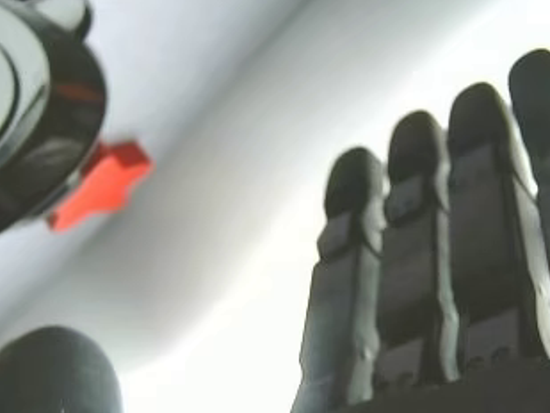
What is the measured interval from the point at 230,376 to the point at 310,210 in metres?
0.132

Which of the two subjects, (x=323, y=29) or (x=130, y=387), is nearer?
(x=323, y=29)

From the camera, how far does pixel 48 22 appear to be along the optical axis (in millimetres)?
204

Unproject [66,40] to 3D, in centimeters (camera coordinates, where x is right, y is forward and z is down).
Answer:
(-6.5, 21.1, -5.2)

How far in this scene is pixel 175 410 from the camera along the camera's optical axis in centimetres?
41.9

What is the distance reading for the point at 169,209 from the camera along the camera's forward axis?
1.272 ft

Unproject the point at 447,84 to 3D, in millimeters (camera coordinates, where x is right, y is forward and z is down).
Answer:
(93, 320, -66)

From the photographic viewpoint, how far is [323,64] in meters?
0.338

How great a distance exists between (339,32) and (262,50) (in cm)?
4.3

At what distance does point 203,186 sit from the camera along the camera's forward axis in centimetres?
37.6

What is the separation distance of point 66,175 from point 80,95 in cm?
4.7

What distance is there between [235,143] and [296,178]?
0.041m

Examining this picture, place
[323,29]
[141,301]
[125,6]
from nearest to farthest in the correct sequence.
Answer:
[125,6] → [323,29] → [141,301]

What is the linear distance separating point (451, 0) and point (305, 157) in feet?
0.375

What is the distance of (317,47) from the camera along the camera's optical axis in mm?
336

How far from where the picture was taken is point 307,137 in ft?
1.148

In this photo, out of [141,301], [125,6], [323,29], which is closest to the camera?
[125,6]

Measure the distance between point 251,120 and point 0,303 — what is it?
0.668 feet

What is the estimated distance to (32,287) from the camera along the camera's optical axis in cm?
41.4

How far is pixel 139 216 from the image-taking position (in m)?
0.395

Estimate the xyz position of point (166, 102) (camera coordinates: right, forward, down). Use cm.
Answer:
(-5.3, 32.2, -5.1)
